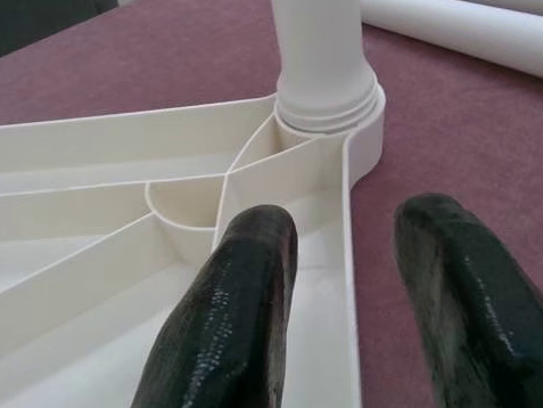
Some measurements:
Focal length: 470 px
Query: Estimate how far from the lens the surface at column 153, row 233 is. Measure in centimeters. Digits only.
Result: 19.7
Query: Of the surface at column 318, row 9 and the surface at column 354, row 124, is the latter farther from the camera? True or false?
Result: true
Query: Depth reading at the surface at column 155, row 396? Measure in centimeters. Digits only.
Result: 5.7
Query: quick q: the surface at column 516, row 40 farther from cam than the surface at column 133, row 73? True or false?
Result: false
